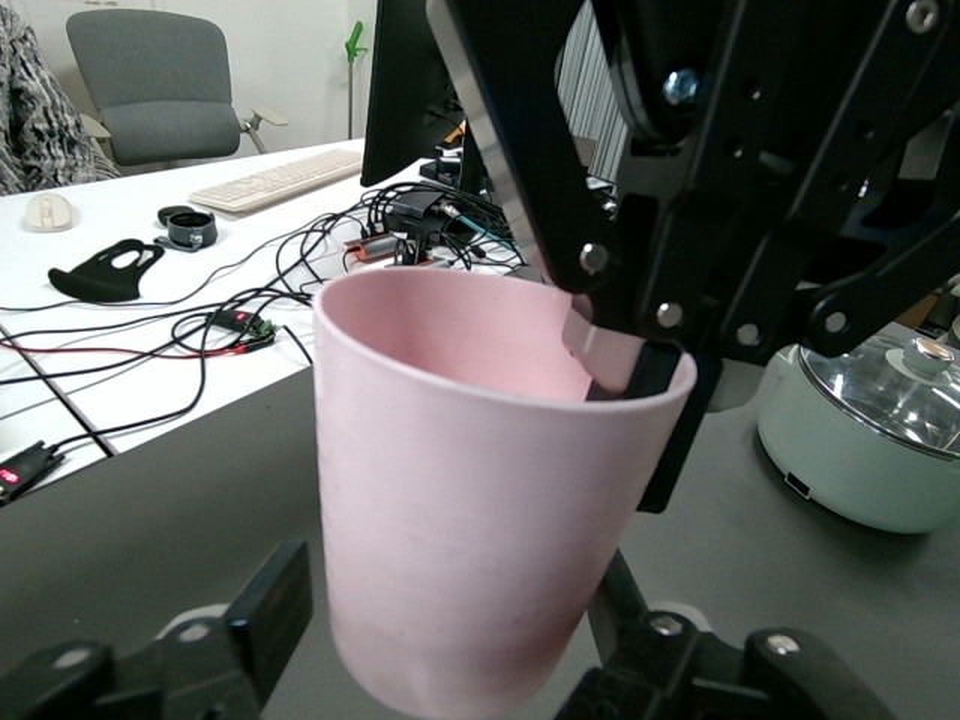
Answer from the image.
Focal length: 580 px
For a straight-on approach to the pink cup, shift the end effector 0.01 meters right and 0.05 meters up.
